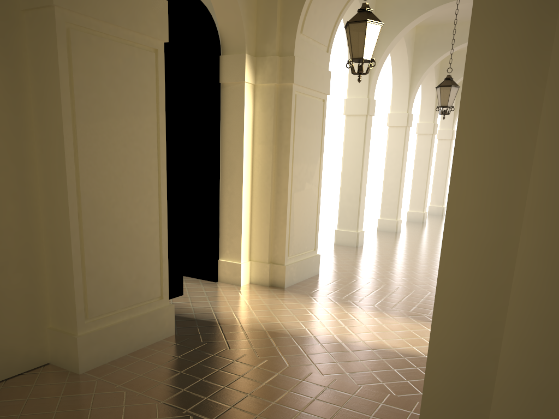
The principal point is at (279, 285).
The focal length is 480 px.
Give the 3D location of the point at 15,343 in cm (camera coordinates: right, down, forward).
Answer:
(-275, 61, 498)

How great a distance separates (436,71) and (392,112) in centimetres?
393

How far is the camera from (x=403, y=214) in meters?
23.3

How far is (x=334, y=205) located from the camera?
2637 centimetres

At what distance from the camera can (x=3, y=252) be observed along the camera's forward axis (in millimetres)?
4705

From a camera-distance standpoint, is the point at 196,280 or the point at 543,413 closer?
the point at 543,413

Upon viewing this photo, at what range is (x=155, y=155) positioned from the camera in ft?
18.5

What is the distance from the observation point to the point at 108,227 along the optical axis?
5.21 m

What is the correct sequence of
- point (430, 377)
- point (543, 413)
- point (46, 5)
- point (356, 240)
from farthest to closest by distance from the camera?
1. point (356, 240)
2. point (46, 5)
3. point (430, 377)
4. point (543, 413)

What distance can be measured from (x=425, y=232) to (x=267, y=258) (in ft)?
32.7

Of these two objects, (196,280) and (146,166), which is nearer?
(146,166)

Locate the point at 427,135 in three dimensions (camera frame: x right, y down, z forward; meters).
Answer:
(5.99, -6.09, 19.31)

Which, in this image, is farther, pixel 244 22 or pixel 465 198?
pixel 244 22

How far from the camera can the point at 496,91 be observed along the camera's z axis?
271 cm

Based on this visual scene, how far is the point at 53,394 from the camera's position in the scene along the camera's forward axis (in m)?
4.70

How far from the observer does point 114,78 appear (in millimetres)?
4969

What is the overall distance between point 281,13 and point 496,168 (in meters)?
6.54

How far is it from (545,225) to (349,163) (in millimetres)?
11867

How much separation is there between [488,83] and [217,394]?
3.58m

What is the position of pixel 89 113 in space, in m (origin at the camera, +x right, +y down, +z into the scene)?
(-1.90, -1.72, 4.78)

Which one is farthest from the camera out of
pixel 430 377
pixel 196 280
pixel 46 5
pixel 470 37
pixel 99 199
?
pixel 196 280

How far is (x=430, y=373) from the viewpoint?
10.6 ft

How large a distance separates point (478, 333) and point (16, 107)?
4563 mm
